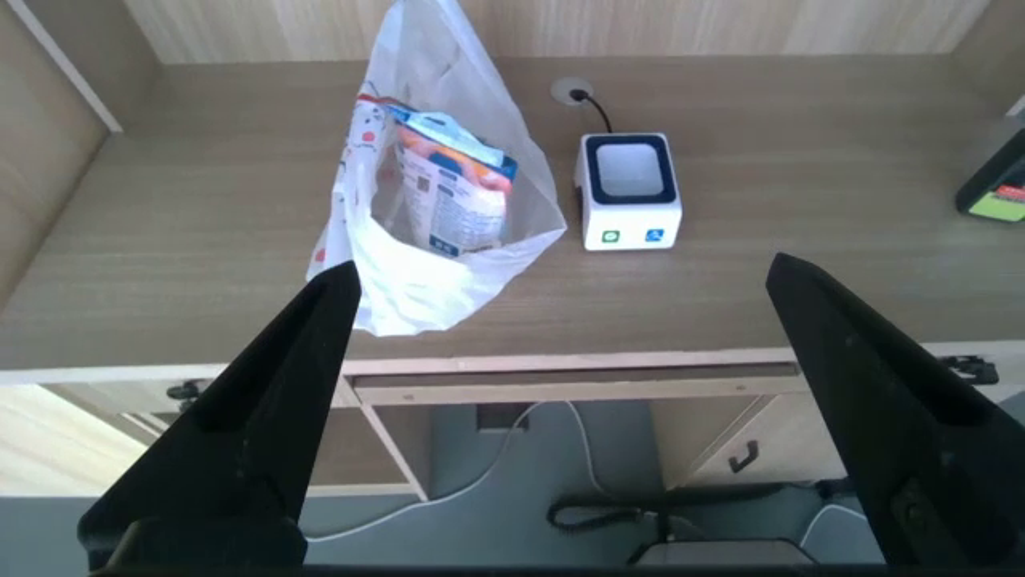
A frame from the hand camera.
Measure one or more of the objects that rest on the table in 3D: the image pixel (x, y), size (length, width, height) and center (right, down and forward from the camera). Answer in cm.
1. white barcode scanner box: [627, 183], [10.9, 9.7, 6.7], [11.5, -9.6, 56.4] cm

